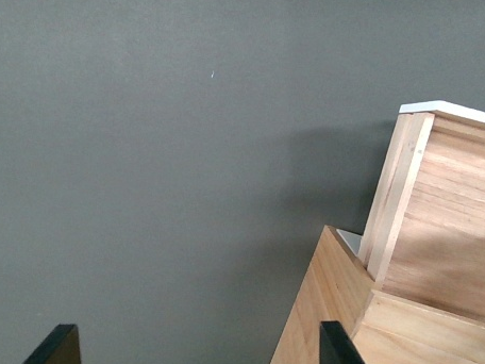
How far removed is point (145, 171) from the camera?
0.56m

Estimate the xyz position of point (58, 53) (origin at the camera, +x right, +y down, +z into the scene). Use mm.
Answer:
(-237, -166, 526)

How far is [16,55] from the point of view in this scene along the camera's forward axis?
52.6 cm

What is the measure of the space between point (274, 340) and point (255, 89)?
369 mm

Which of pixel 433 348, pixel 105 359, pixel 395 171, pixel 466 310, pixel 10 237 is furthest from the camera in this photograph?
pixel 105 359

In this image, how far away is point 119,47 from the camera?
1.726ft

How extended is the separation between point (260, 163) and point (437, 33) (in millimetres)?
276

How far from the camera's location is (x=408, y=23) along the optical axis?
526 millimetres

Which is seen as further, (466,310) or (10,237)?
(10,237)

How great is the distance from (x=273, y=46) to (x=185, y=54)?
112 mm

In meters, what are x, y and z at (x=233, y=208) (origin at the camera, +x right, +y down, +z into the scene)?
(-0.013, 0.038, 0.572)

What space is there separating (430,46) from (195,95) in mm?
304

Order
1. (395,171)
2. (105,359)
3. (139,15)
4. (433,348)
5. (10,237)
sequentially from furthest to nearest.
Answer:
(105,359), (10,237), (139,15), (395,171), (433,348)

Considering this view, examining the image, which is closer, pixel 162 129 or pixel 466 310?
pixel 466 310

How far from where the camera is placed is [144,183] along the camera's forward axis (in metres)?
0.56

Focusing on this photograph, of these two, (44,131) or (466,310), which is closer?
(466,310)

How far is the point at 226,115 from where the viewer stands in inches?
21.50

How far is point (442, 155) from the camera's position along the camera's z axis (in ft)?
1.44

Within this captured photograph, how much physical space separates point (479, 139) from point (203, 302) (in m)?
0.41

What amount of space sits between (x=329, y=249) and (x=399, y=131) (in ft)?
0.56

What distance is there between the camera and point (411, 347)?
1.245 ft

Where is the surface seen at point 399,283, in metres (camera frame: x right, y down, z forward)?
(0.177, 0.115, 0.467)

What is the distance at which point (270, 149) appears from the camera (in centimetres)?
55.6
